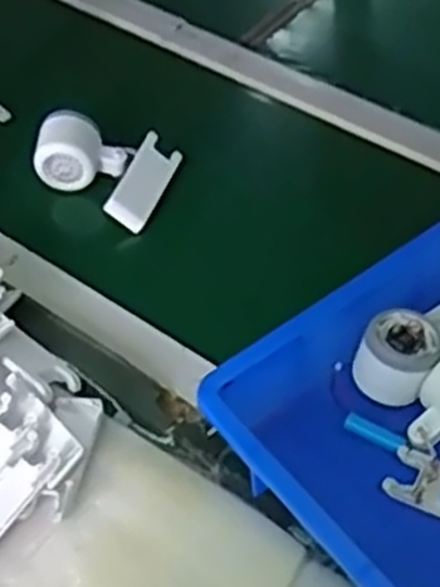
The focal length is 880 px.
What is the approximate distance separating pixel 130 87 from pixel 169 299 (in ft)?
1.02

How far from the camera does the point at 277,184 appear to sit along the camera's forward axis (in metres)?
1.24

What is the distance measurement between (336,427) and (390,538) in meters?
0.09

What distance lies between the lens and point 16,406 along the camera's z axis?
0.67 m

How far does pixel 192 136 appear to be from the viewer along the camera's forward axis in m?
1.18

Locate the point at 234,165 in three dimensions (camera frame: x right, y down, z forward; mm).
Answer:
(20, -170, 1224)

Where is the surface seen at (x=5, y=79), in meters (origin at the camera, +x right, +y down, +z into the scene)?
(-0.261, -0.257, 1.132)

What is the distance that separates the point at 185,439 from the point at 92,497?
0.09 meters

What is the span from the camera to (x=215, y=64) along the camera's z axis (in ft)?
3.39

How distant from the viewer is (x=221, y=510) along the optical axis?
0.61m

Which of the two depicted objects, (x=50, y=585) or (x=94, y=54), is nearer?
(x=50, y=585)

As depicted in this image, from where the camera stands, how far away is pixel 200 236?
127.3 cm

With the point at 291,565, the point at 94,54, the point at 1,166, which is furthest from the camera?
the point at 94,54

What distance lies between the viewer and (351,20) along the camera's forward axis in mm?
1192

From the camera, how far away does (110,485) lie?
2.098 ft

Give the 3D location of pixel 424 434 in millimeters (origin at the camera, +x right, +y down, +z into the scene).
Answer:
(149, 102, 630)

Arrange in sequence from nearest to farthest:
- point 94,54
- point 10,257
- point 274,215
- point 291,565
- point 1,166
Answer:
point 291,565 → point 10,257 → point 1,166 → point 94,54 → point 274,215

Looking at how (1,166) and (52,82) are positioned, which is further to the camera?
(52,82)

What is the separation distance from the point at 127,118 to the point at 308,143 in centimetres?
24.5

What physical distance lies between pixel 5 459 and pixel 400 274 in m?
0.33

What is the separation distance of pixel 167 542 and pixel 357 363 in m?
0.20

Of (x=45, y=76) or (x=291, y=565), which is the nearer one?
(x=291, y=565)

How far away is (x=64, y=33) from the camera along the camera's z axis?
3.637 ft
